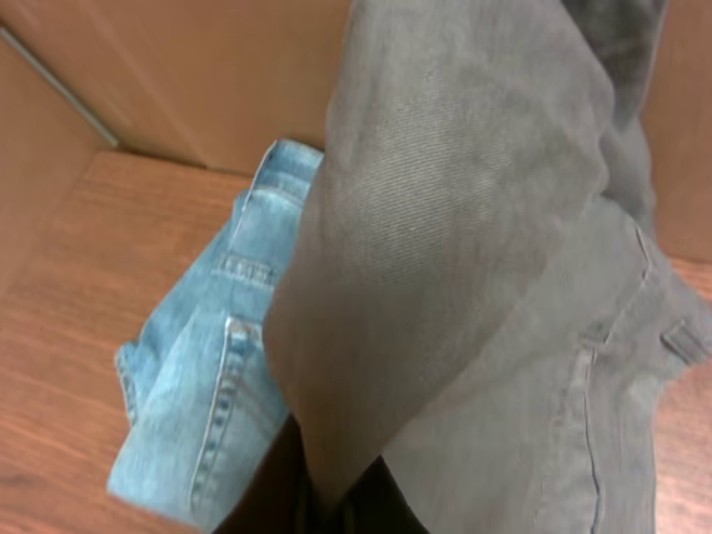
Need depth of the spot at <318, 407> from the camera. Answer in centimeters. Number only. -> 8.9
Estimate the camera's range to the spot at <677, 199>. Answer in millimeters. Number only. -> 259
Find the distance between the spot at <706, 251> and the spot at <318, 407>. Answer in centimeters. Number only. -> 29.2
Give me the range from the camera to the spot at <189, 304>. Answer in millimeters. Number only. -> 333
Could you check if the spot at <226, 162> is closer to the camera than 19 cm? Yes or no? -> No
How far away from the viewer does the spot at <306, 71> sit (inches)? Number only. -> 10.1
